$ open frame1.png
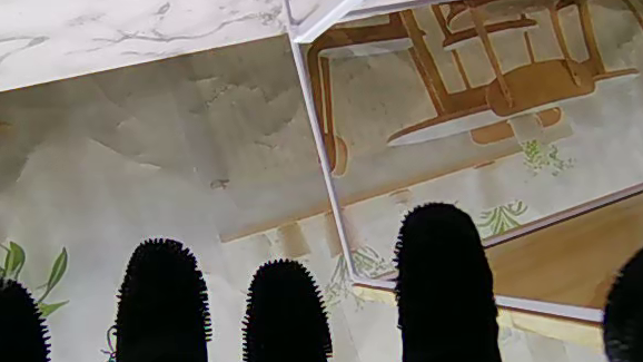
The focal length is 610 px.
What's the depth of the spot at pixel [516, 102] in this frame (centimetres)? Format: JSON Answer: {"estimate_cm": 81.1}
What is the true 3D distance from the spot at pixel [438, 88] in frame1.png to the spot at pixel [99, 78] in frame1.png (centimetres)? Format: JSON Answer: {"estimate_cm": 40.1}
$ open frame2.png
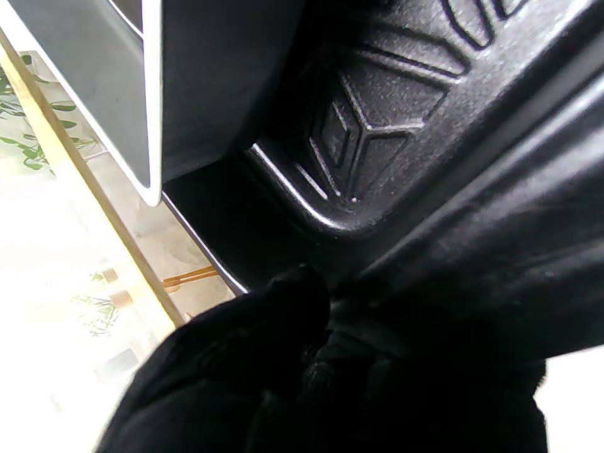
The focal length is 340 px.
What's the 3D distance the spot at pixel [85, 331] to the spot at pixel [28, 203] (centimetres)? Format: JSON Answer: {"estimate_cm": 29.5}
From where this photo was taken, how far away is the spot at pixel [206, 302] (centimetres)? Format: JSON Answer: {"estimate_cm": 76.0}
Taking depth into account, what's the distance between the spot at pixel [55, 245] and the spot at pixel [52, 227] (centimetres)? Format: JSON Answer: {"estimate_cm": 4.2}
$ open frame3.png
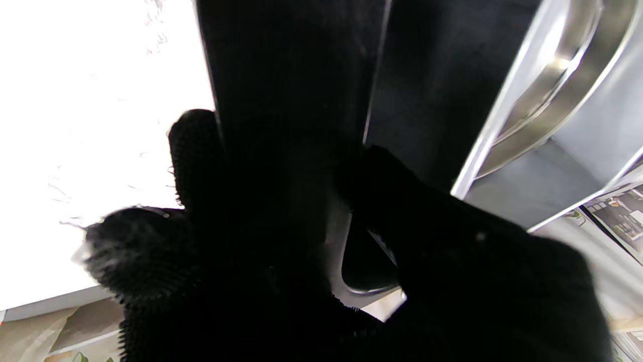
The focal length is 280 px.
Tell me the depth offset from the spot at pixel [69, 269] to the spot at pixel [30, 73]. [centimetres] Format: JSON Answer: {"estimate_cm": -20.9}
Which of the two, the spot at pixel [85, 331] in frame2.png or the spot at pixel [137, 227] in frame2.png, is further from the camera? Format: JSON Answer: {"estimate": "spot at pixel [137, 227] in frame2.png"}
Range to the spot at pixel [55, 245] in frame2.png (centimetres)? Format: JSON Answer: {"estimate_cm": 68.3}
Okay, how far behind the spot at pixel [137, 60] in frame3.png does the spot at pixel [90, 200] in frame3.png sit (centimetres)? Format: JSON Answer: {"estimate_cm": 9.9}
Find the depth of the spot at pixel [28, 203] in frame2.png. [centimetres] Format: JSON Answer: {"estimate_cm": 69.8}
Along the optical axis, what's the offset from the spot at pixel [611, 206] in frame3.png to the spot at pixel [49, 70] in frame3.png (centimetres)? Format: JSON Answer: {"estimate_cm": -135.6}
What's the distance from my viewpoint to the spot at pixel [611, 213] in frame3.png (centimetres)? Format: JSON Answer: {"estimate_cm": 155.8}
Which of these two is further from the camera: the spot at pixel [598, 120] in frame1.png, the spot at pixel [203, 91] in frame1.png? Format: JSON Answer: {"estimate": "spot at pixel [598, 120] in frame1.png"}
